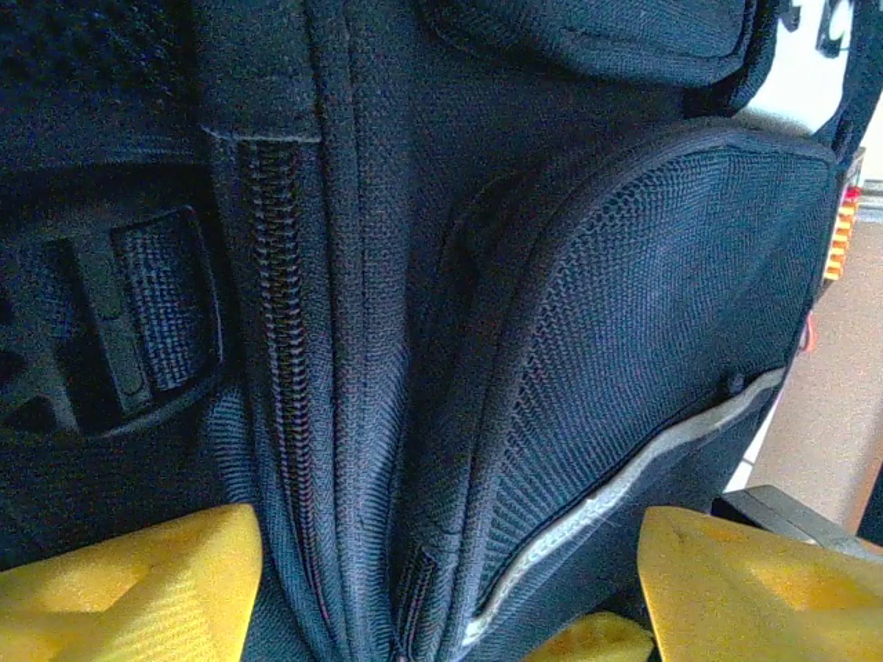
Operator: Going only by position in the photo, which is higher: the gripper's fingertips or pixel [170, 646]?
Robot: the gripper's fingertips
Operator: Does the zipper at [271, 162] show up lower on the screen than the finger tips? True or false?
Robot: false
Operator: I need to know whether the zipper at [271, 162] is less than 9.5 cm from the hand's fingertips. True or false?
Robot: true
